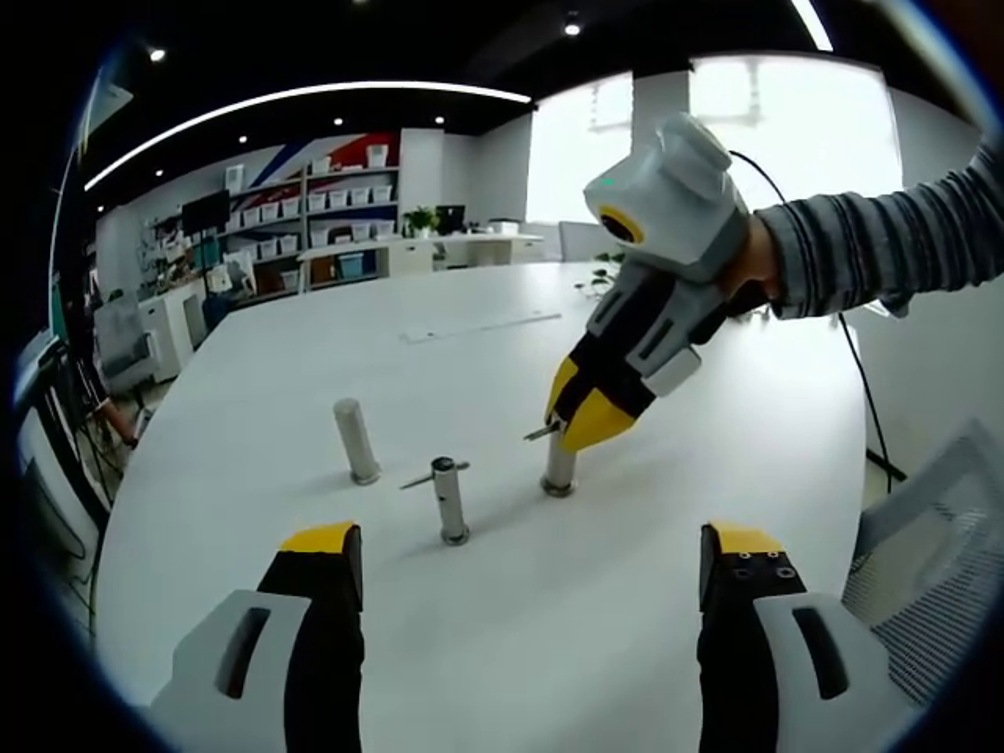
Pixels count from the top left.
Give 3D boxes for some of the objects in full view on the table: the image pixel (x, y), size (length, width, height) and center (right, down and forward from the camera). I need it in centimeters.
1. metal cylinder: [444, 471], [1.6, 0.9, 6.2], [-3.0, 7.4, 17.7] cm

